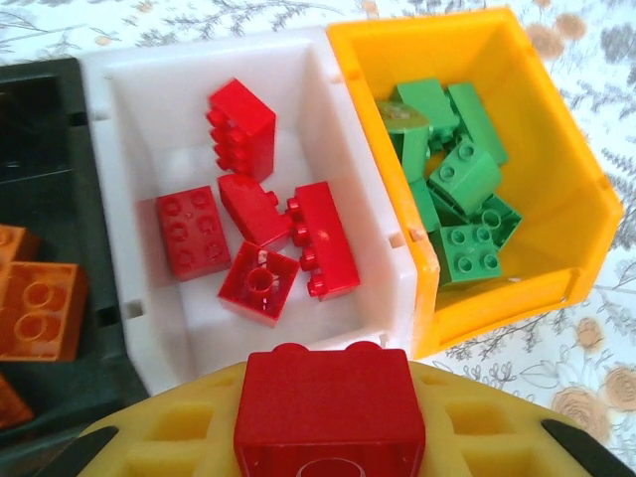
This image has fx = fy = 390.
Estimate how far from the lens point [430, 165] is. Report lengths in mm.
Approx. 271 millimeters
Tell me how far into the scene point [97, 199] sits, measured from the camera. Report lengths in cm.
Approx. 15.7 centimeters
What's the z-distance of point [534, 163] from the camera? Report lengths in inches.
Approx. 9.2 inches
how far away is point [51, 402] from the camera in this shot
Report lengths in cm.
Approx. 19.8 centimeters
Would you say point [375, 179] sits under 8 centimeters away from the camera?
No
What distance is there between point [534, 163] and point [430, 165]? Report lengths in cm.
Approx. 6.5 centimeters
